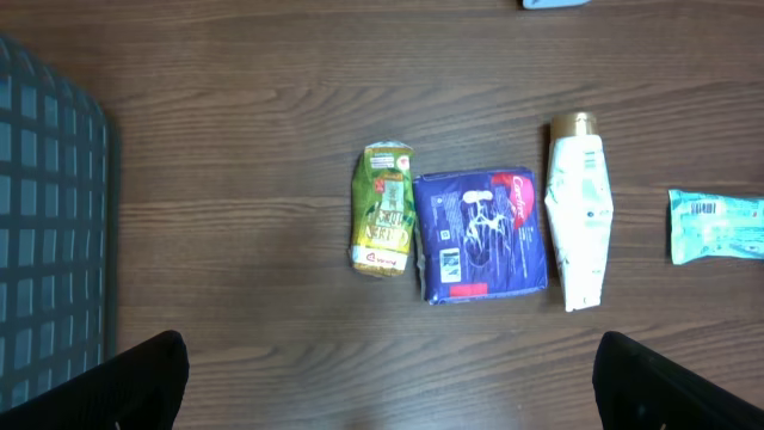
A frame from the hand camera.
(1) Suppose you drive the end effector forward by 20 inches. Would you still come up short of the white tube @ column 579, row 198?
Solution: No
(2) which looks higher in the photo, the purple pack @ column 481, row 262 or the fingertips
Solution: The purple pack @ column 481, row 262
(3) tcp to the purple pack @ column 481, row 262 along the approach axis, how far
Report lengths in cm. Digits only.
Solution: 24.8
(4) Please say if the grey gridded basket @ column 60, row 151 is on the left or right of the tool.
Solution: left
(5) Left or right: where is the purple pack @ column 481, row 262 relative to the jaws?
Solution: right
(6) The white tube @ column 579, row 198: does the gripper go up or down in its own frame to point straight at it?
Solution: down
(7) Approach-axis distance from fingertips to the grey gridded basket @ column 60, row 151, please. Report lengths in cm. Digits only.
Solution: 23.3
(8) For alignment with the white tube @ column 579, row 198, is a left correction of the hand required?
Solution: No
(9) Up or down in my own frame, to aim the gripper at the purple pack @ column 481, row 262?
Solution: down
